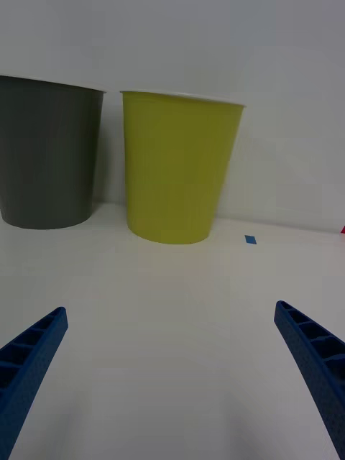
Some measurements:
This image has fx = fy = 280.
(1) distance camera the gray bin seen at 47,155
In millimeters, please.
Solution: 422 millimeters
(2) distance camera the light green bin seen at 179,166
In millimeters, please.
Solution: 419 millimeters
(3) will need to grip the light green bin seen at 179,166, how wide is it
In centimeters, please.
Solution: 17.0 centimeters
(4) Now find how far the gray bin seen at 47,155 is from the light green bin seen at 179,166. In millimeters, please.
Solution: 200 millimeters
